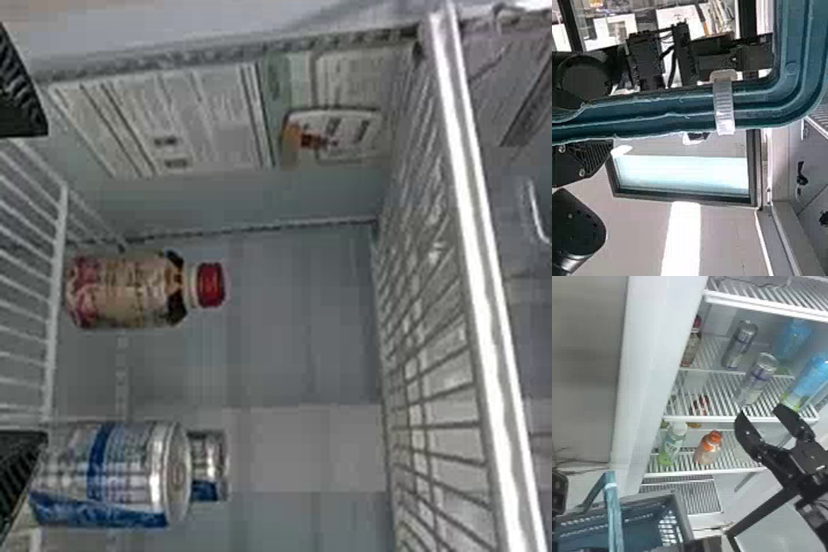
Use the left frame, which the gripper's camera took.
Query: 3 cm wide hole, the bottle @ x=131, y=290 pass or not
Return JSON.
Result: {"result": false}
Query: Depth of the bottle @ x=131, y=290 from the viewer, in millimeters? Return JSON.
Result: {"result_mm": 423}
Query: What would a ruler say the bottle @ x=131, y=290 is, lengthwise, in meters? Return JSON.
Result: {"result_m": 0.133}
